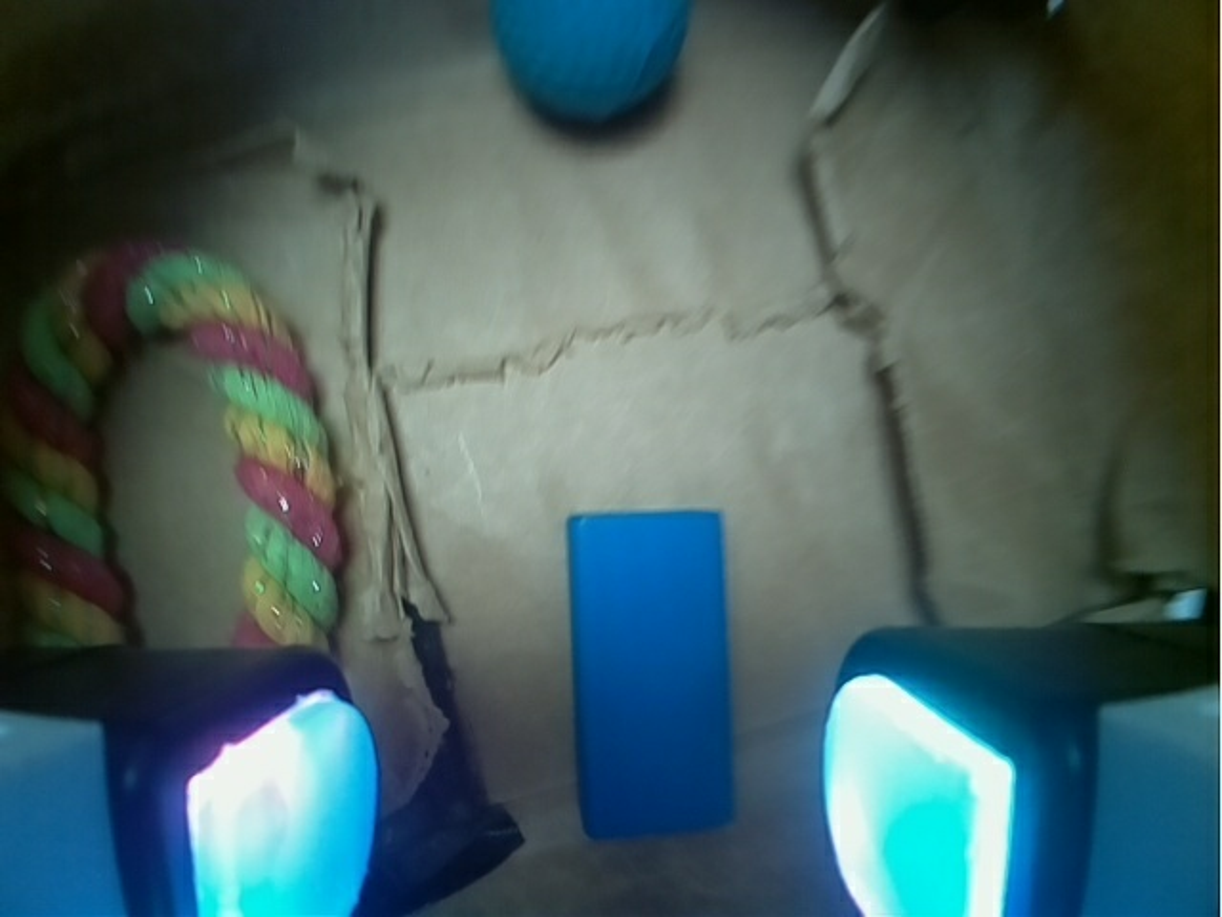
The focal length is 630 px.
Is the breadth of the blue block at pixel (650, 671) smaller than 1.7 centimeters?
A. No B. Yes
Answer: A
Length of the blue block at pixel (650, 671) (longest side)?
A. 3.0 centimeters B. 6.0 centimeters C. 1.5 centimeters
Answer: B
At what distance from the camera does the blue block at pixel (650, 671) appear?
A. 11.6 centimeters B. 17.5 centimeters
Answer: A
